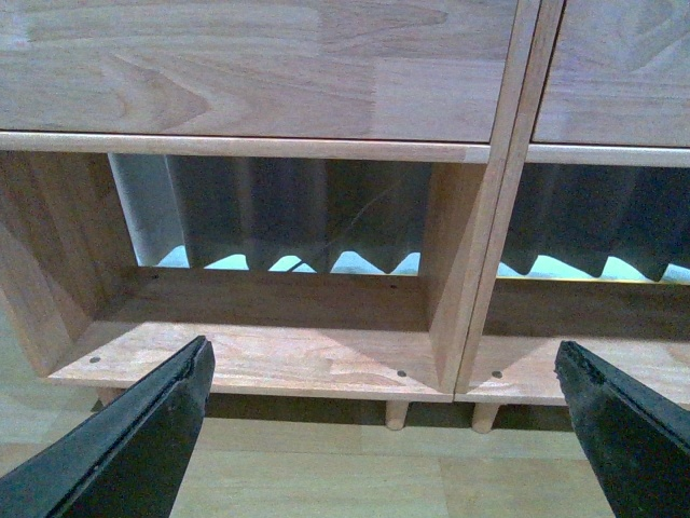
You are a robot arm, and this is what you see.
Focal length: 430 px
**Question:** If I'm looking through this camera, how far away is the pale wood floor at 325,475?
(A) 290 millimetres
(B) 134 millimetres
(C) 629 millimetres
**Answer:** C

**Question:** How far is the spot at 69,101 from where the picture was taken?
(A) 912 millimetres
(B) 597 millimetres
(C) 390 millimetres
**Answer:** C

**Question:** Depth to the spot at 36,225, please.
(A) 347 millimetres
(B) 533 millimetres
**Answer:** B

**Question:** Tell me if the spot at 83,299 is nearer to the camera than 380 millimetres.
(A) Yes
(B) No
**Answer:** B

